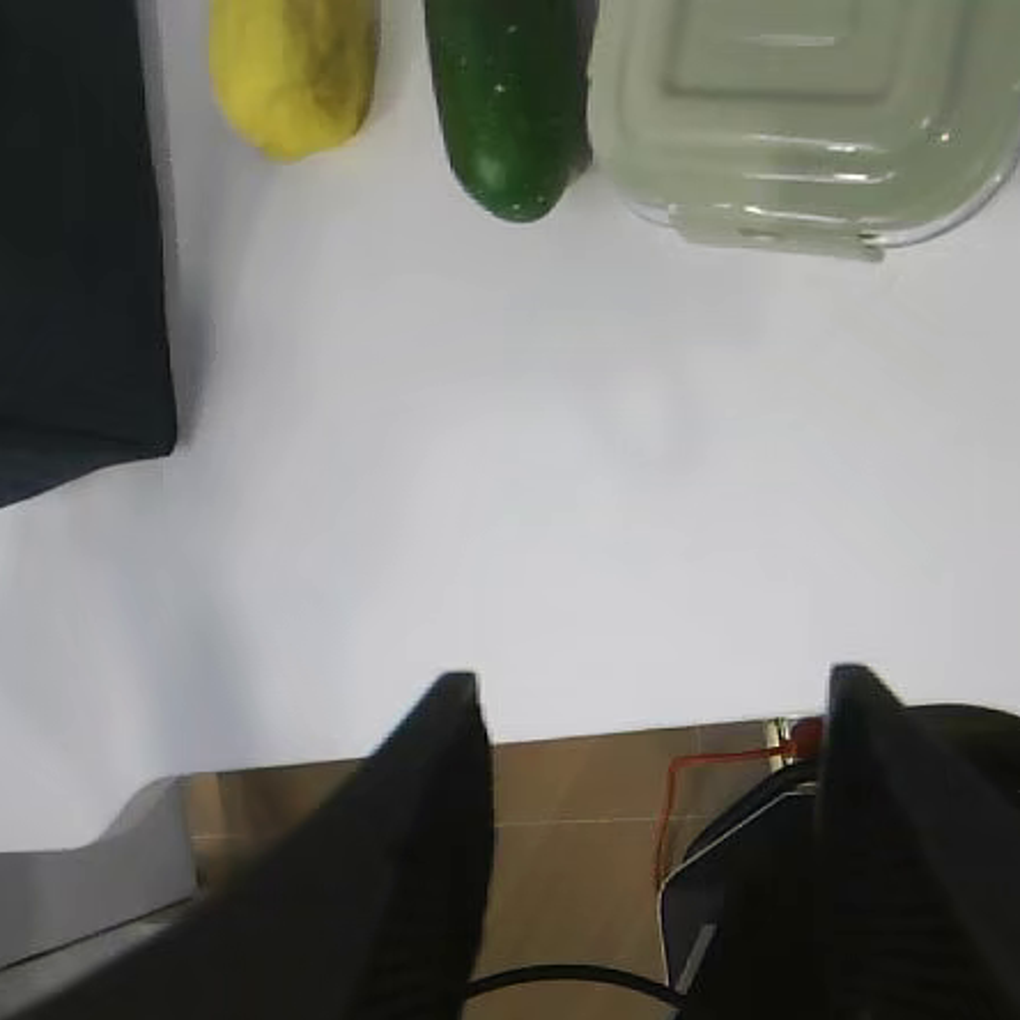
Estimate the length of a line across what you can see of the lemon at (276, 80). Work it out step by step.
Physical span ~ 5.0 cm
Edge pixels: (212, 80), (375, 80)
Apparent span = 375 - 212 = 163 px
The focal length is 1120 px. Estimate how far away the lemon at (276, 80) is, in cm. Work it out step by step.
Distance from the camera = focal length * physical span / apparent span = 1120 * 5.0 / 163 = 34.4 cm
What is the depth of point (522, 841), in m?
1.25
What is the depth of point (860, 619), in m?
0.30
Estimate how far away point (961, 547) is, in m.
0.29
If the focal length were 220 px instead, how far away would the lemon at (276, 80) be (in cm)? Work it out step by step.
Distance from the camera = focal length * physical span / apparent span = 220 * 5.0 / 163 = 6.7 cm
